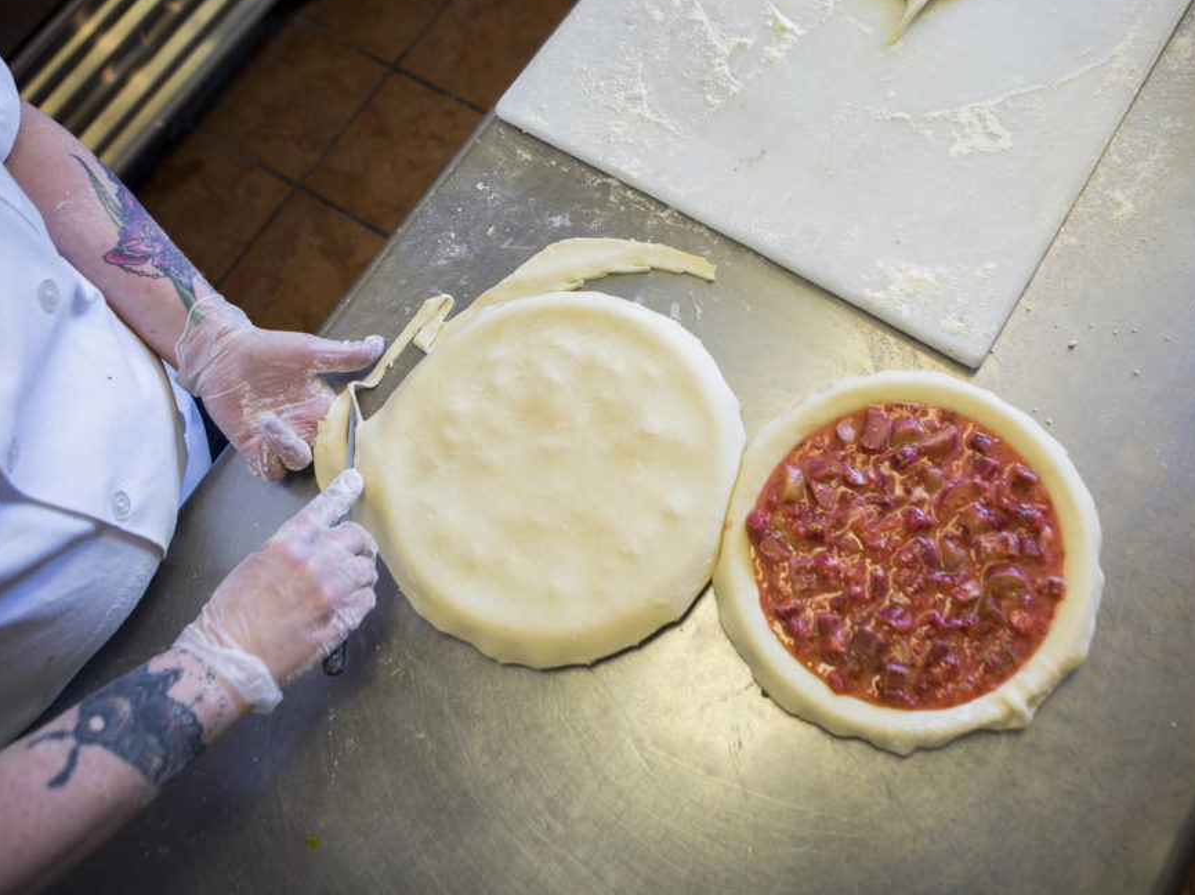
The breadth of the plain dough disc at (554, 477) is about twenty-five centimetres.
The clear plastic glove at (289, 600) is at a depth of seventy-two centimetres.
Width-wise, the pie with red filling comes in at twenty-five centimetres.
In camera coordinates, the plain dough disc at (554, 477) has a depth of seventy-seven centimetres.
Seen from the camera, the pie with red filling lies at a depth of seventy-two centimetres.
